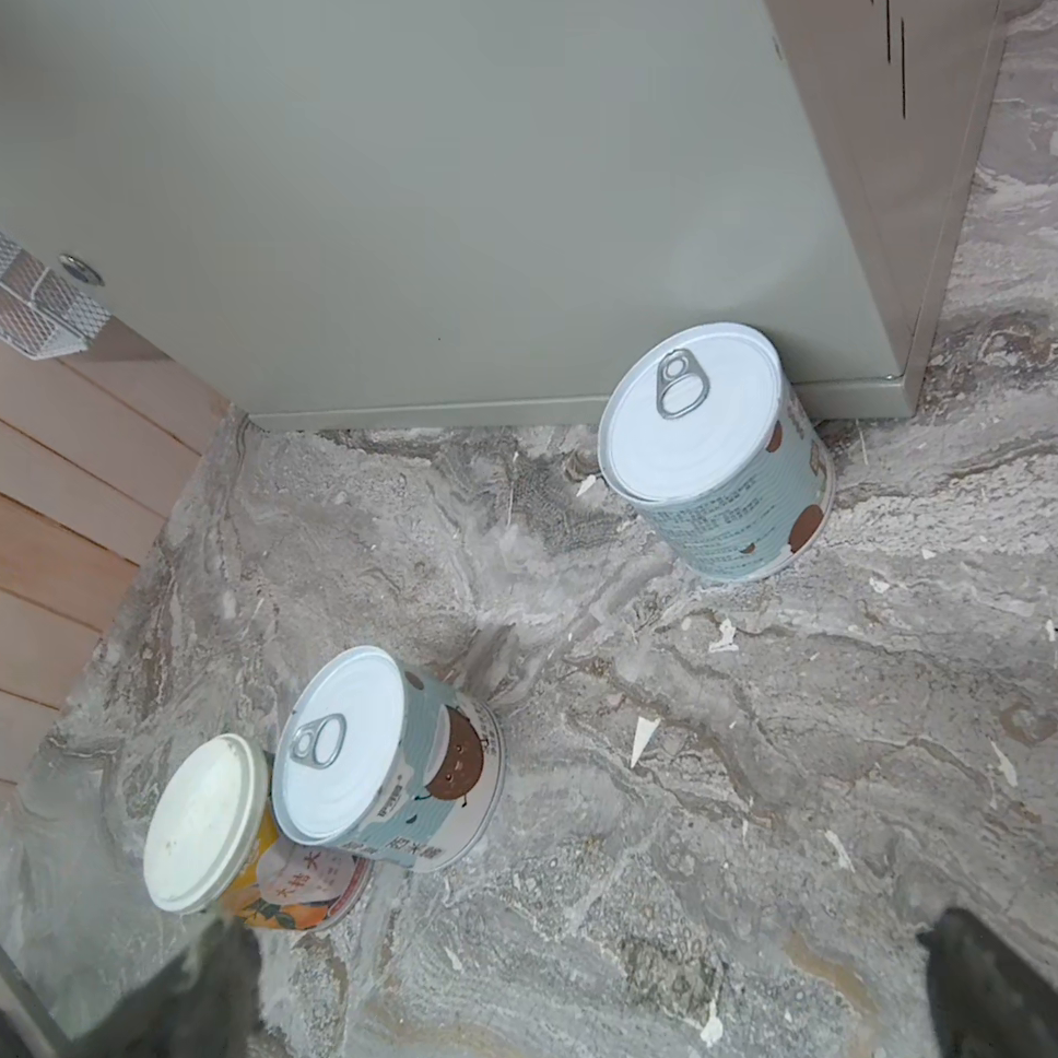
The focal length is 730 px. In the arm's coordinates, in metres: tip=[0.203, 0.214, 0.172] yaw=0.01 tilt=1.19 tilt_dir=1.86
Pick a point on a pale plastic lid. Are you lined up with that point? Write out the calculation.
Pale plastic lid: at (325, 796)
Going straight down, the gripper lands at: (903, 1034)
Error right in the picture ≈ -0.182 m
Error up in the picture ≈ 0.078 m
Picture right, in the arm's axes = (cos(yaw), sin(yaw)) = (cos(0.01), sin(0.01)) = (1.000, 0.010)
Picture up, in the arm's axes = (-sin(yaw), cos(yaw)) = (-0.010, 1.000)
Move = error right × picture right + error up × picture up = -0.182 × (1.000, 0.010) + 0.078 × (-0.010, 1.000) = (-0.183, 0.076) m
New position = tip + move = (0.203, 0.214) + (-0.183, 0.076) = (0.020, 0.290) m
Distance to move = √((-0.183)² + 0.076²) = 0.198 m
Lined up (within 0.02 m)? 0.198 ≥ 0.02, so no
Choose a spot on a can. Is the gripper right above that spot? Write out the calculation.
Can: at (712, 449)
Going straight down, the gripper lands at: (903, 1034)
Error right in the picture ≈ -0.009 m
Error up in the picture ≈ 0.160 m
Picture right, in the arm's axes = (cos(yaw), sin(yaw)) = (cos(0.01), sin(0.01)) = (1.000, 0.010)
Picture up, in the arm's axes = (-sin(yaw), cos(yaw)) = (-0.010, 1.000)
Move = error right × picture right + error up × picture up = -0.009 × (1.000, 0.010) + 0.160 × (-0.010, 1.000) = (-0.011, 0.160) m
New position = tip + move = (0.203, 0.214) + (-0.011, 0.160) = (0.192, 0.374) m
Distance to move = √((-0.011)² + 0.160²) = 0.160 m
Lined up (within 0.02 m)? 0.160 ≥ 0.02, so no
